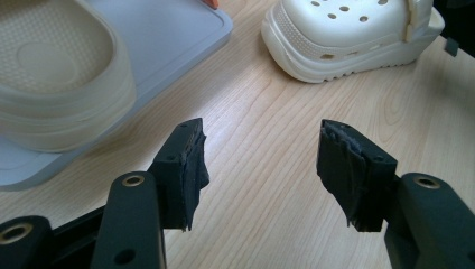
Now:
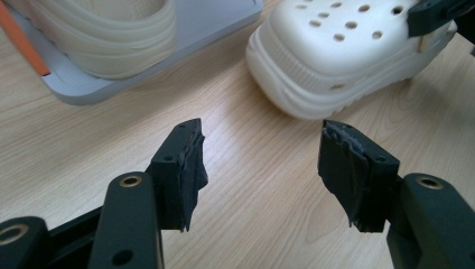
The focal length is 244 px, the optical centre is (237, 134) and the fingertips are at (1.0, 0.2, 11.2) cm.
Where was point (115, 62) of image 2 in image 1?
[59, 137]
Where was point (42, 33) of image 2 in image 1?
out of view
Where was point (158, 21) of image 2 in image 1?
[108, 82]
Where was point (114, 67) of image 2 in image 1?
[59, 142]
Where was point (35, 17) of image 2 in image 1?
out of view
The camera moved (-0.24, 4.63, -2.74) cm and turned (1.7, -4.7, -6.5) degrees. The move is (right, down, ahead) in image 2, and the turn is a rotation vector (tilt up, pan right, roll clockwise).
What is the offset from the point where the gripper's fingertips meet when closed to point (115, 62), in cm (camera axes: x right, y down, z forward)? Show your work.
In image 1: (59, 137)
Lens distortion: small
Corrected for the turn = (59, 137) rotated by (-1.7, 4.7, 6.5) degrees = (88, 126)
Disparity in y = 126 - 62 = 64 px
Pixels from centre = 126 - 134 = -8 px
Depth = (focal length × move down - pixels from centre × move ahead) / disparity = (244 × 4.63 - (-8) × (-2.74)) / 64 = (1129.72 - 21.92) / 64 = 1107.8 / 64 = 17.3 cm
Right of the camera = (x - centre x) × depth / focal length = (115 - 237) × 17.3 / 244 = -8.7 cm
Down from the camera = (y - centre y) × depth / focal length = (62 - 134) × 17.3 / 244 = -5.1 cm
From the fingertips = (right, down, depth) - fingertips = (-8.7, -5.1, 17.3) - (1.0, 0.2, 11.2) = (-9.7, -5.3, 6.1) cm
Between the fingers? no
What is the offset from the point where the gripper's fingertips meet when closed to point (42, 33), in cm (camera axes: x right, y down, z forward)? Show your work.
In image 1: out of view, so can't triangulate
Estimated depth ≈ 19.6 cm
Right of the camera ≈ -15.9 cm
Down from the camera ≈ -8.3 cm
From the fingertips = (right, down, depth) - fingertips = (-15.9, -8.3, 19.6) - (1.0, 0.2, 11.2) = (-16.9, -8.5, 8.4) cm
Between the fingers? no
